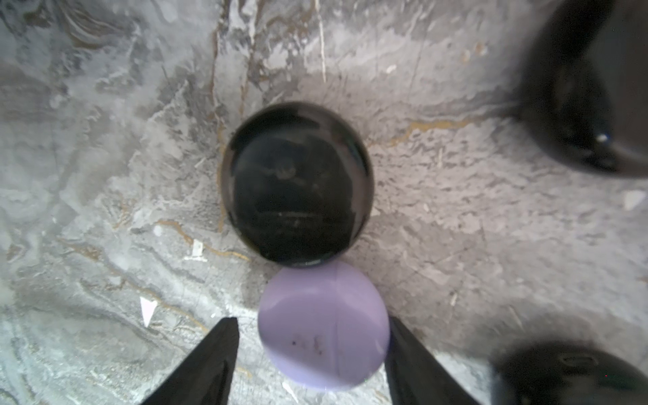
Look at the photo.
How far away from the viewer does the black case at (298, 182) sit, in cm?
The camera is separated from the black case at (298, 182) by 6.5 cm.
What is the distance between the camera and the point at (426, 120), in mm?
The distance between the lens and the point at (426, 120) is 73 mm.
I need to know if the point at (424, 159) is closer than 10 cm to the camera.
Yes
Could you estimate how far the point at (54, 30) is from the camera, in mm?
Along the camera's viewing axis, the point at (54, 30) is 87 mm out.
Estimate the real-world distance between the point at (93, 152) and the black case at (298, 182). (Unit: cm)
Taking depth into account, the point at (93, 152) and the black case at (298, 182) are 9.8 cm apart.
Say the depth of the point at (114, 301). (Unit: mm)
In camera coordinates, the point at (114, 301) has a depth of 121 mm.
